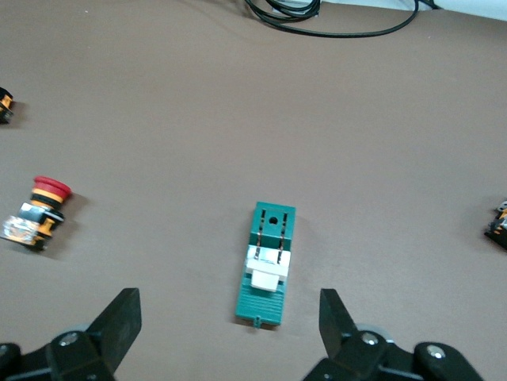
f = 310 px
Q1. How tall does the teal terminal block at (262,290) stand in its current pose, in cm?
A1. It stands 4.9 cm high.

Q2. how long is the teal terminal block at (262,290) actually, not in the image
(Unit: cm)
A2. Around 11.7 cm, longest side.

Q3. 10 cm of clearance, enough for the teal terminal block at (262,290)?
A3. yes

